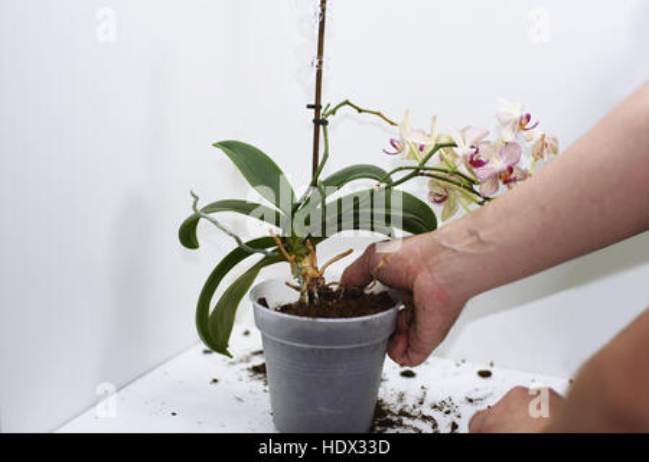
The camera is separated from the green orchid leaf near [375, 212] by 0.719 m.
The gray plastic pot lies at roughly 0.681 m from the camera.
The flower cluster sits 0.720 m from the camera.
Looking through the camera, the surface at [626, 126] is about 0.607 m away.
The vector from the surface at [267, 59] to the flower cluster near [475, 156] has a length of 0.303 m.
